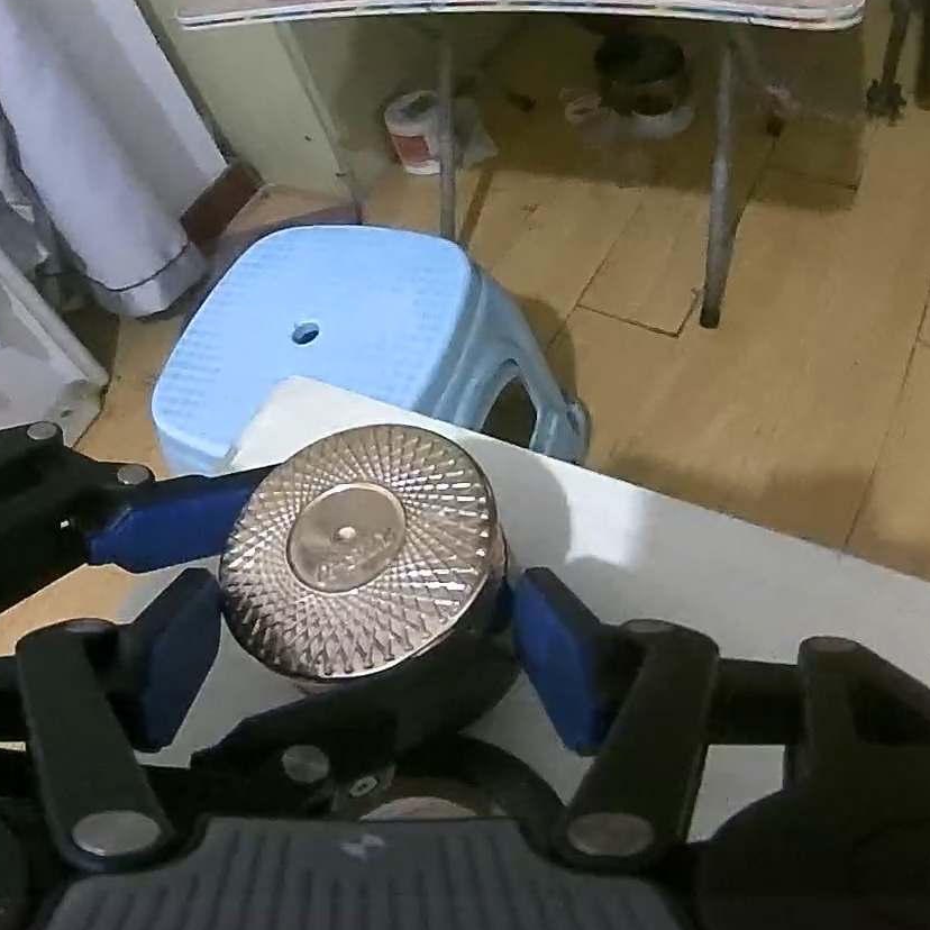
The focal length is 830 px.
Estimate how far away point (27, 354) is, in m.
1.029
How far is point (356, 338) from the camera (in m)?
0.654
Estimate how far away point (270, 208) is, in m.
1.276
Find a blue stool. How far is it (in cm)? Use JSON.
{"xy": [349, 330], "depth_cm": 66.1}
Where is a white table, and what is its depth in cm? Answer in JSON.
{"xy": [883, 604], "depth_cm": 16.5}
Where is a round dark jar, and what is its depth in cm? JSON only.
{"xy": [366, 600], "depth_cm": 13.0}
